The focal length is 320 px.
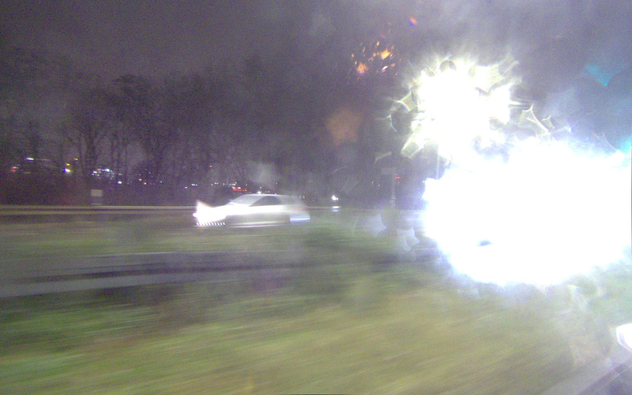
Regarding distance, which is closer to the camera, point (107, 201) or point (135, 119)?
point (107, 201)

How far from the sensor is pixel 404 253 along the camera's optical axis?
15.6 feet

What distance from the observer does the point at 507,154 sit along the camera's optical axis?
6.42m

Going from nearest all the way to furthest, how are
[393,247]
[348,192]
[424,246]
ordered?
1. [393,247]
2. [424,246]
3. [348,192]

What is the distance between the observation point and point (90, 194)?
46.3 feet

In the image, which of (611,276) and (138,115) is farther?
(138,115)

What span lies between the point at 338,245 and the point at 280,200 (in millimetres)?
8686

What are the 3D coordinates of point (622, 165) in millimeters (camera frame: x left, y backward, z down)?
(-5290, -5643, -571)

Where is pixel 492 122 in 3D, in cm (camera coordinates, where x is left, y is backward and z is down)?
(-341, -634, -146)

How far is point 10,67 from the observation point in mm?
1222

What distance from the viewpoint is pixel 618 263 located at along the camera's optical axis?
292 inches

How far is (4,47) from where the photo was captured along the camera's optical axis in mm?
1167

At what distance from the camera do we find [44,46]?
1.52m

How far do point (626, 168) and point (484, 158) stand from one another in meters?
2.18

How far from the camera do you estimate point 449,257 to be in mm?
5300

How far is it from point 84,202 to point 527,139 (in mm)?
40833

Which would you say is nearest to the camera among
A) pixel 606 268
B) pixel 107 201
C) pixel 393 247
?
pixel 393 247

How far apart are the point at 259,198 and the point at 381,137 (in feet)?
53.7

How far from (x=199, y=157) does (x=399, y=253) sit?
3382 centimetres

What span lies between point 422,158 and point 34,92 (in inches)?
1752

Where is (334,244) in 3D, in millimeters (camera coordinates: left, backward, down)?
(-196, -4026, 527)

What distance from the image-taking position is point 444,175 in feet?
104

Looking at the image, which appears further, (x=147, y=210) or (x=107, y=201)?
(x=107, y=201)
